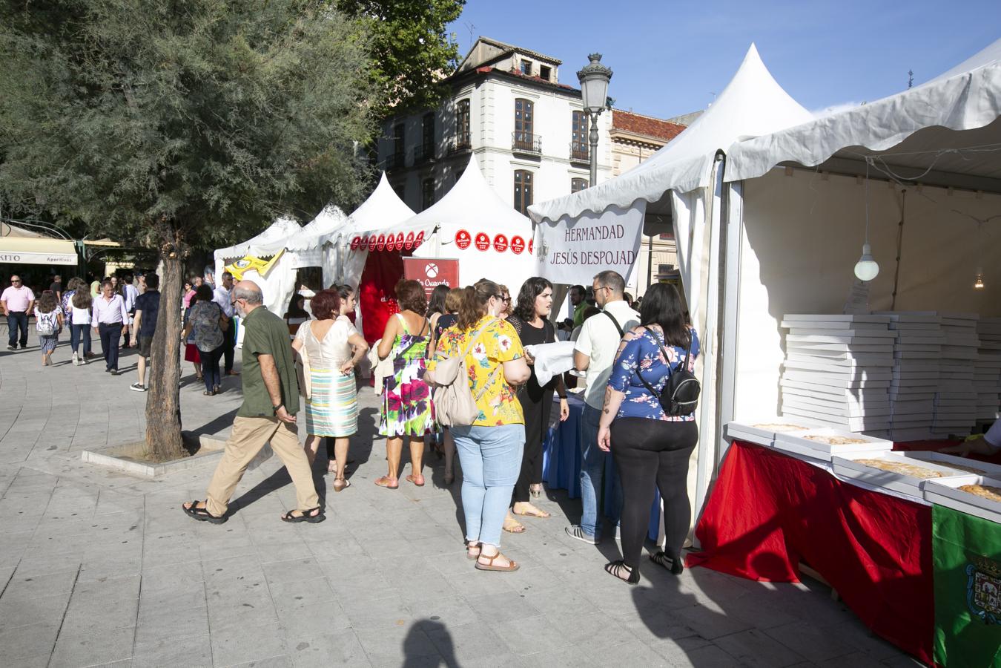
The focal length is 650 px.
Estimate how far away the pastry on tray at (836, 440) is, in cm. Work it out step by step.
Edge pixels: (805, 438), (867, 439)
Real size ≈ 35.8 cm
Apparent size = √((867 − 805)² + (439 − 438)²) = 62 px
Distance = focal length × real size ÷ apparent size = 650 × 35.8 ÷ 62 = 375.3 cm
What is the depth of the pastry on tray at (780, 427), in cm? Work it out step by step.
Edge pixels: (752, 426), (806, 427)
Real size ≈ 34.5 cm
Apparent size = √((806 − 752)² + (427 − 426)²) = 54 px
Distance = focal length × real size ÷ apparent size = 650 × 34.5 ÷ 54 = 415.3 cm
